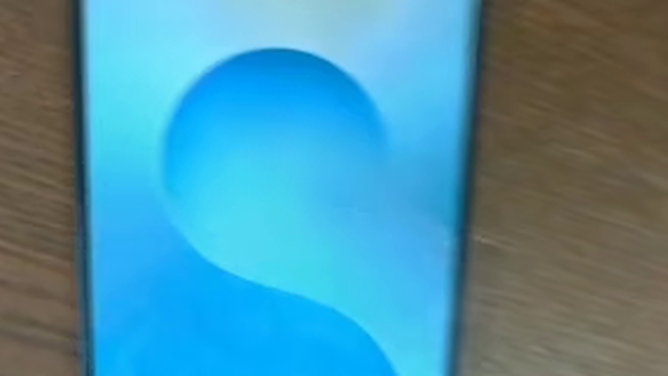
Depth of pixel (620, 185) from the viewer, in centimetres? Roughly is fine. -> It's 16 centimetres away.
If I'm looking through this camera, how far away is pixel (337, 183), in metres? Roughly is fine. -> Approximately 0.15 metres.
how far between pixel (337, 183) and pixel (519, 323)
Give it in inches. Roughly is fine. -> The distance is about 2 inches.
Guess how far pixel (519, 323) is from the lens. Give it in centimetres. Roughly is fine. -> About 17 centimetres from the camera.
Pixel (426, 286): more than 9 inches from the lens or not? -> No.
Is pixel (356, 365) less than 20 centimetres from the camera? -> Yes.
